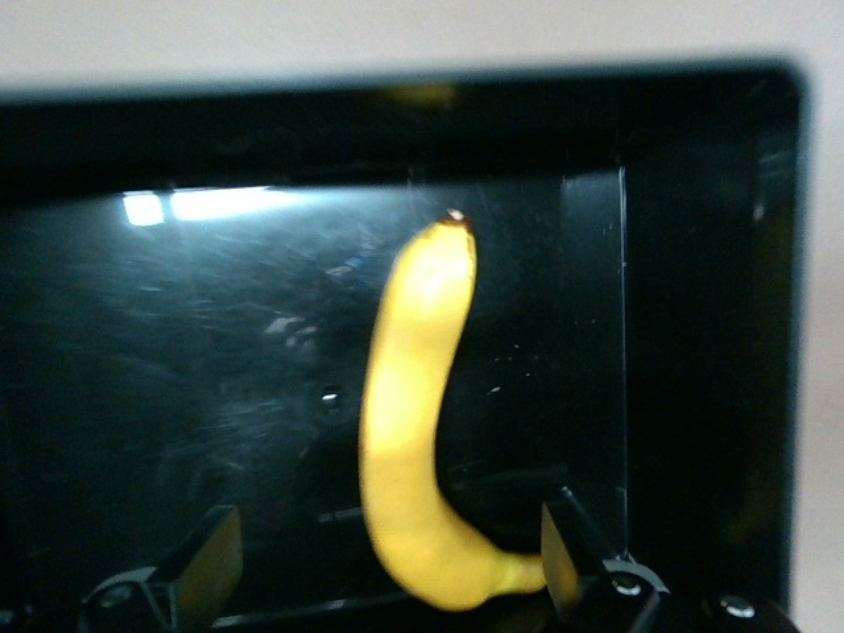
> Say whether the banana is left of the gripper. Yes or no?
no
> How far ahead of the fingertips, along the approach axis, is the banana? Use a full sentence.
Projected onto the approach axis, the distance from the fingertips to the banana comes to 61 mm.
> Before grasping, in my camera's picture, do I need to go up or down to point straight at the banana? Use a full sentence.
In the camera picture, the jaws need to travel toward the banana by going down.
